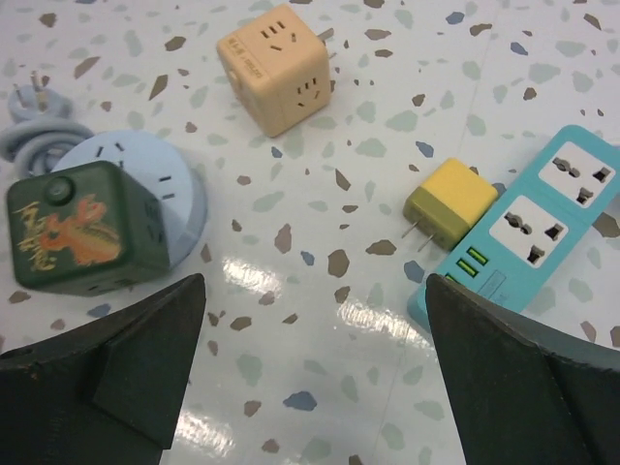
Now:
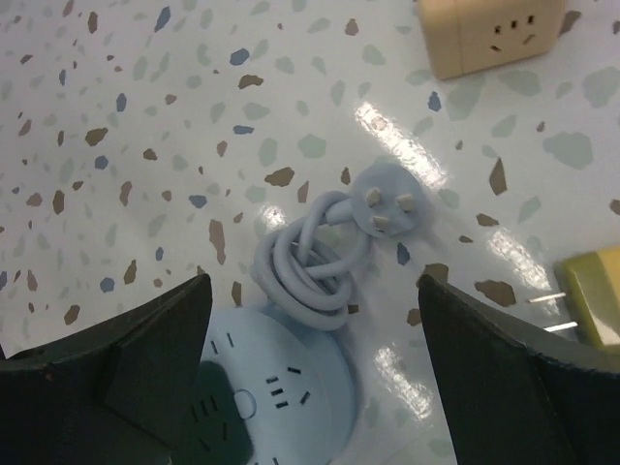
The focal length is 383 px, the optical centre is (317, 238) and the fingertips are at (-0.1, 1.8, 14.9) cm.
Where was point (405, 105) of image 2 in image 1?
[256, 162]
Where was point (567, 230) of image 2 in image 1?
[396, 191]
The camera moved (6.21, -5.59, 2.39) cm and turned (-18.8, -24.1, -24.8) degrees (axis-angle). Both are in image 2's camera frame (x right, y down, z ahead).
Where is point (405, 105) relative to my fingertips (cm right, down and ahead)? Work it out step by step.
Same point in image 1: (256, 162)
Lens distortion: small
With the camera's turn undone = (256, 162) rotated by (18.8, 24.1, 24.8) degrees = (496, 27)
Shift in x = 496 - 405 = 91 px
Pixels from centre = 496 - 317 = 179 px
Depth = (focal length * move right - pixels from centre * move ahead) / shift = (383 * 6.21 - 179 * 2.39) / 91 = (2378.43 - 427.81) / 91 = 1950.62 / 91 = 21.4 cm
Right of the camera = (x - centre x) * depth / focal length = (405 - 317) * 21.4 / 383 = 4.9 cm
Down from the camera = (y - centre y) * depth / focal length = (105 - 238) * 21.4 / 383 = -7.4 cm
From the fingertips = (right, down, depth) - fingertips = (4.9, -7.4, 21.4) - (-0.1, 1.8, 14.9) = (5.0, -9.2, 6.5) cm
If I closed now, would that point be between the fingertips? no
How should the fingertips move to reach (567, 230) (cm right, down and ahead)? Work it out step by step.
Same point in image 1: (396, 191)
Lens distortion: small
With the camera's turn undone = (396, 191) rotated by (18.8, 24.1, 24.8) degrees = (658, 123)
Shift in y = 123 - 230 = -107 px
Pixels from centre = 123 - 238 = -115 px
Depth = (focal length * move down - pixels from centre * move ahead) / shift = (383 * (-5.59) - (-115) * 2.39) / (-107) = (-2140.97 - (-274.85)) / (-107) = -1866.12 / (-107) = 17.4 cm
Right of the camera = (x - centre x) * depth / focal length = (567 - 317) * 17.4 / 383 = 11.4 cm
Down from the camera = (y - centre y) * depth / focal length = (230 - 238) * 17.4 / 383 = -0.4 cm
From the fingertips = (right, down, depth) - fingertips = (11.4, -0.4, 17.4) - (-0.1, 1.8, 14.9) = (11.5, -2.2, 2.5) cm
If I closed now, would that point be between the fingertips? no
